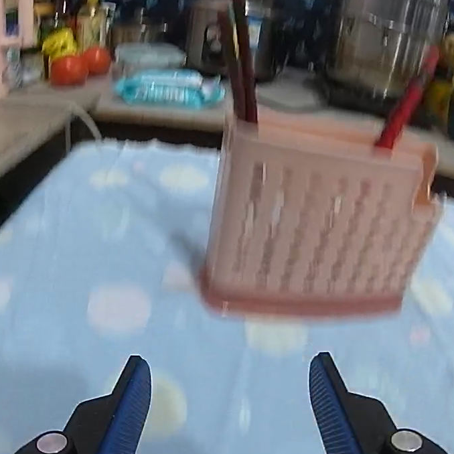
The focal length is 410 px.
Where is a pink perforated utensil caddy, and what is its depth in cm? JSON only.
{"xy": [325, 221], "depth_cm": 28.6}
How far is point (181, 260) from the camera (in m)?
0.36
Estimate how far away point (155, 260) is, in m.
0.36
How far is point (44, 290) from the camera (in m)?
0.31
